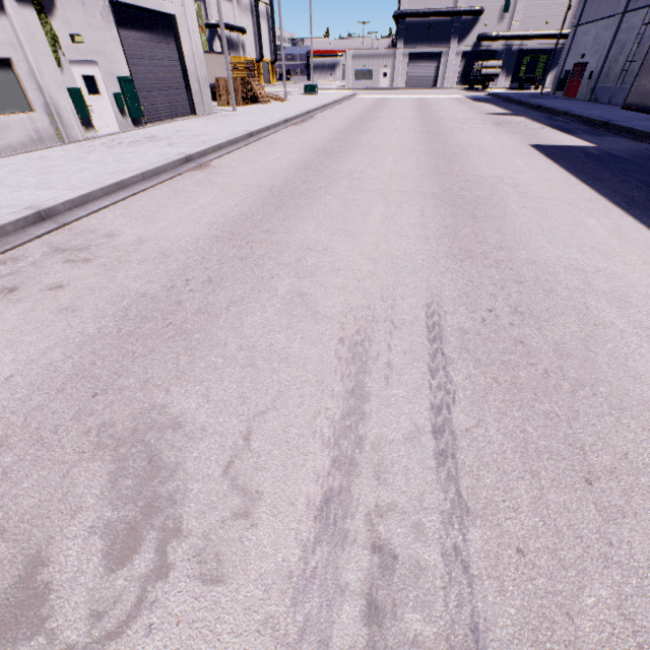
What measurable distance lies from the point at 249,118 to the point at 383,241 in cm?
1684

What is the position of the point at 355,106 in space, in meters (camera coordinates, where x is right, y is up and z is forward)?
(2.57, 18.15, 26.95)

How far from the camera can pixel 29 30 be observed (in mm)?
10711

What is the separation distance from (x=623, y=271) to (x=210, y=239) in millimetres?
5998

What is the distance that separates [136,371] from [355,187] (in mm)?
6481

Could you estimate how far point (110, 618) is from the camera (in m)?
1.62

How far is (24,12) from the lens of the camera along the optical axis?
1052 centimetres

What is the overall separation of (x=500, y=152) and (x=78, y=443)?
13099 millimetres

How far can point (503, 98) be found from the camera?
3150cm

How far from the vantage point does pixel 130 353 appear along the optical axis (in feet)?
10.4

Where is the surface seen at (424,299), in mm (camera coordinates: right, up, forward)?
(1180, 309, 3873)

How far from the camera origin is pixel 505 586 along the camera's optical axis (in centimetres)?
170

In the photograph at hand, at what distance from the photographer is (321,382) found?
2.85 metres

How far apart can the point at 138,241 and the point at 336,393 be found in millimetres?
4529

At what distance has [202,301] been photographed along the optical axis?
12.8 ft

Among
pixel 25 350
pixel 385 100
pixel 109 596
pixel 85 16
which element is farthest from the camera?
pixel 385 100

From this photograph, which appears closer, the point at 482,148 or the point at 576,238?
the point at 576,238

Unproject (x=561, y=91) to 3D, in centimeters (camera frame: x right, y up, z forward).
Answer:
(2173, 2145, 2991)

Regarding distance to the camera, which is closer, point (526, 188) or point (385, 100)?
point (526, 188)

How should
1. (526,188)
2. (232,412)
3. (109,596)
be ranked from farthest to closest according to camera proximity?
(526,188), (232,412), (109,596)

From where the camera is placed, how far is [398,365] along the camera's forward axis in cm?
300

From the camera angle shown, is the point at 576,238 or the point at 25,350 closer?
the point at 25,350

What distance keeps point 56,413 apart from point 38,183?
7.47 metres
